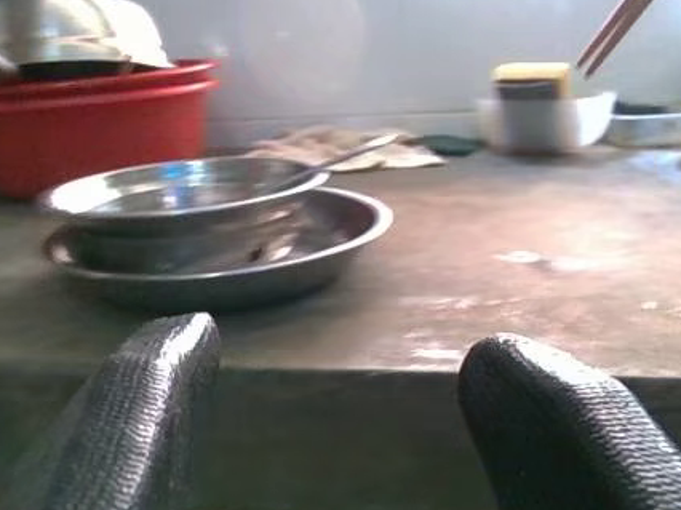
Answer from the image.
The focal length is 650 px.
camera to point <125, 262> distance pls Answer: Somewhere near 308 millimeters.
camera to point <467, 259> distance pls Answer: Somewhere near 376 millimeters.
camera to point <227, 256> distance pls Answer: Somewhere near 318 millimeters.
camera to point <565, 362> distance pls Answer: Somewhere near 88 millimeters.
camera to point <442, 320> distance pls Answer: Somewhere near 295 millimeters.
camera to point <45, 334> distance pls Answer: Somewhere near 292 millimeters.
